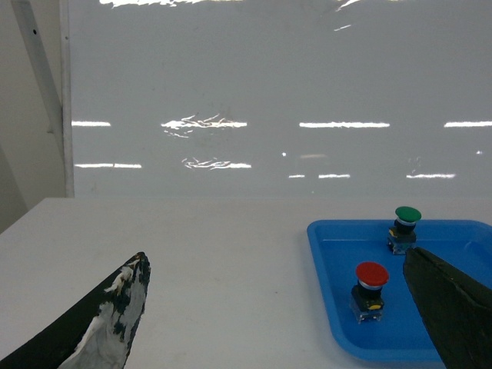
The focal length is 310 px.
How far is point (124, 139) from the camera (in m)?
0.69
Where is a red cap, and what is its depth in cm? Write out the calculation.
Position in the image: (371, 273)
Edge pixels: (356, 274), (388, 274)
Size in pixels = 388 - 356 = 32 px
Actual size ≈ 3.8 cm
Depth = focal length × actual size / size in pixels = 310 × 3.8 / 32 = 36.8 cm
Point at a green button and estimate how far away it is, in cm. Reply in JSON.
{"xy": [409, 214], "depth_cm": 48.2}
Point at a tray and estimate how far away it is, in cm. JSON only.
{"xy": [342, 244], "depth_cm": 53.6}
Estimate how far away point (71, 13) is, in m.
0.65
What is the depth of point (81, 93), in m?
0.68
